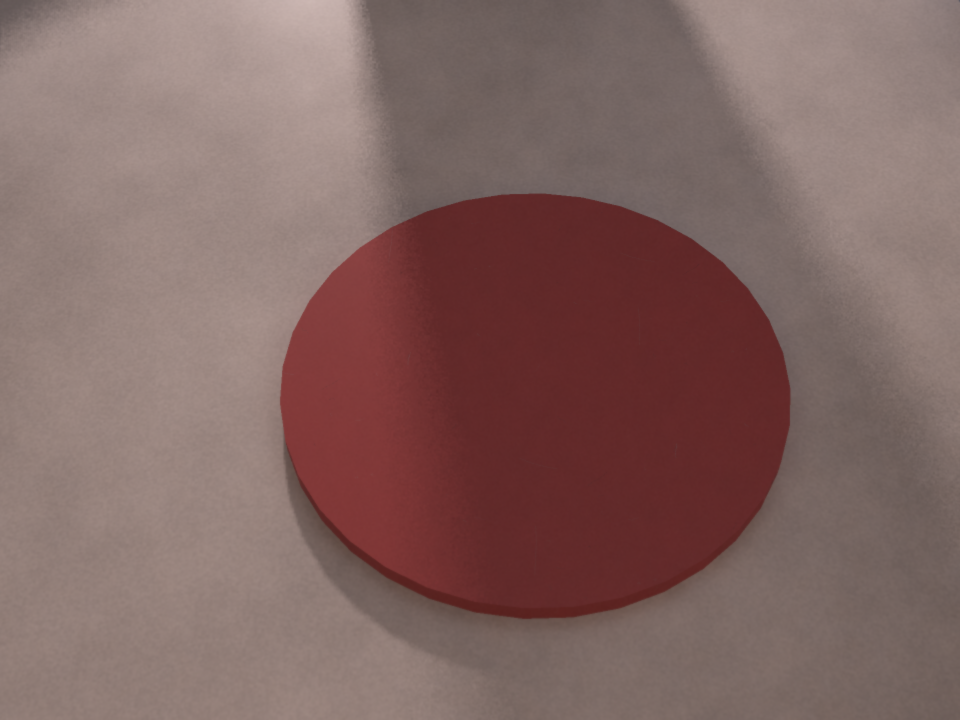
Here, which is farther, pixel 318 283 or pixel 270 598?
pixel 318 283

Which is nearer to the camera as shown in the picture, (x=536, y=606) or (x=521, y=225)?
(x=536, y=606)

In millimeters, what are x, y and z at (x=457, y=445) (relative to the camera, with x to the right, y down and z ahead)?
(-4, 15, 245)

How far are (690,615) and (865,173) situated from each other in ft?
0.374

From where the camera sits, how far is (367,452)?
24.4 cm

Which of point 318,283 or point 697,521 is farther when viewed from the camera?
point 318,283

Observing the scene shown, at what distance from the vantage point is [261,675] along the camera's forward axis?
0.223 meters

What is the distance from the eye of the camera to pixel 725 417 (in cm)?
24.8

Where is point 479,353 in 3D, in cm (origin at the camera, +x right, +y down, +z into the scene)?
(0.0, -0.1, 25.7)

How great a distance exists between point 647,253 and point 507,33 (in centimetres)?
7.8

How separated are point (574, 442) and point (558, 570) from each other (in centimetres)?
2.6

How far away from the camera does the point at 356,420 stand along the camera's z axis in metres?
0.248

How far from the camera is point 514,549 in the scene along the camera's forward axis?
0.232m

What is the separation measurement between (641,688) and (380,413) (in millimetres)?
69

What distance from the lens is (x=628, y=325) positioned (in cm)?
26.1

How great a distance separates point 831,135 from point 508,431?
108mm

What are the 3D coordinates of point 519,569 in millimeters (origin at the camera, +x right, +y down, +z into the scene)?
(7, 36, 229)

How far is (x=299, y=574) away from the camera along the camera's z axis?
9.20 inches

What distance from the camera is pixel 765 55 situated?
313mm

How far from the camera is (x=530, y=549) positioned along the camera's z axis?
232 millimetres

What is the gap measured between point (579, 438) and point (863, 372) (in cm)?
5.8
